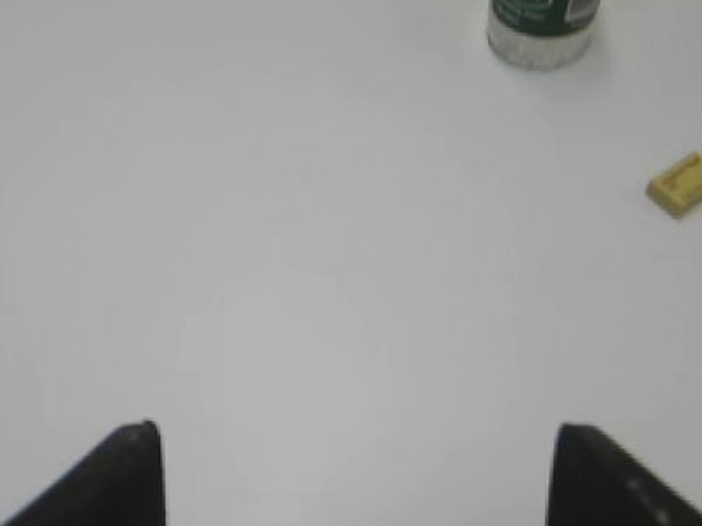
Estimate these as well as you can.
**With the camera turning rightward, would whatever is at the centre of the current view leave the shot earlier or later than the yellow eraser?**
Earlier

**Does the left side of the frame lie nearer to the yellow eraser than the right side does?**
No

